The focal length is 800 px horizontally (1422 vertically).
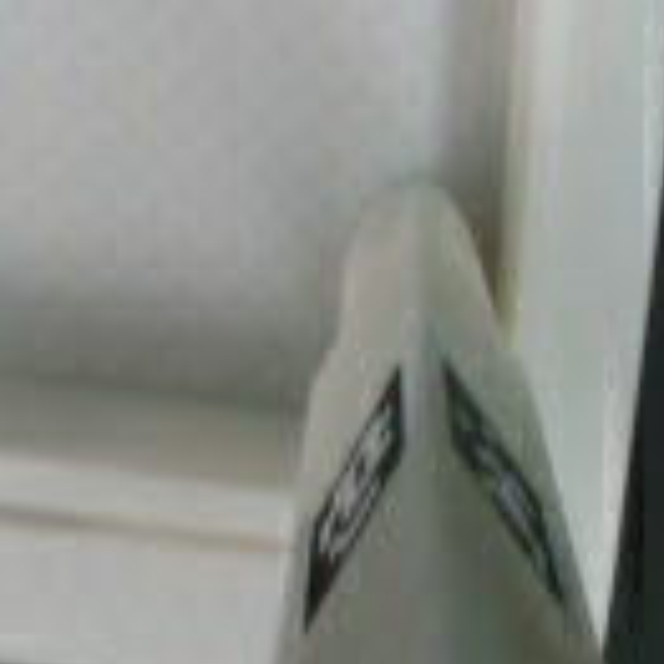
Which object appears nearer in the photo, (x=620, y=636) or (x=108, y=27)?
(x=108, y=27)

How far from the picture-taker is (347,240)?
0.188 meters

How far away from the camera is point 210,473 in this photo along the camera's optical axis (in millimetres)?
180

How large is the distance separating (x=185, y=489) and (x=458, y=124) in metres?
0.076

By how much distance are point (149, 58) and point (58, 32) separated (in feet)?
0.064

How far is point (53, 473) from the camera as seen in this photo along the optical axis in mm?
181

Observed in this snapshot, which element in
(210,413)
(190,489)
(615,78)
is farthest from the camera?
(210,413)

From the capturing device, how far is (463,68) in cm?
18.0

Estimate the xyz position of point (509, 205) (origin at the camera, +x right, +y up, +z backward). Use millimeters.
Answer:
(39, 16, -173)

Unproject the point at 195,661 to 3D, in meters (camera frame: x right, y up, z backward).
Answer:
(-0.030, -0.041, -0.178)

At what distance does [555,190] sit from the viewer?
0.514 ft

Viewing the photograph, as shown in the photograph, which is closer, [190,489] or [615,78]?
[615,78]

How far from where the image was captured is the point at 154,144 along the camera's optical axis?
0.613ft

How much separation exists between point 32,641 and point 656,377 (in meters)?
0.148

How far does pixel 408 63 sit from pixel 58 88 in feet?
0.255

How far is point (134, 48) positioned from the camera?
183 mm

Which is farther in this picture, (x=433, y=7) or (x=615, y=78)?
(x=433, y=7)

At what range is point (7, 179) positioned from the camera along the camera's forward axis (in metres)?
0.190

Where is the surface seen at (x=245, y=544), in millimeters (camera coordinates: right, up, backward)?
(-18, -26, -173)

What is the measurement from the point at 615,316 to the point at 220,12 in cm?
9.3

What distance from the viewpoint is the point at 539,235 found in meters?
0.158

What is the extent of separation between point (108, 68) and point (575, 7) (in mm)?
101

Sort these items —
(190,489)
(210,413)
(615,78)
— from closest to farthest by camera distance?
(615,78), (190,489), (210,413)
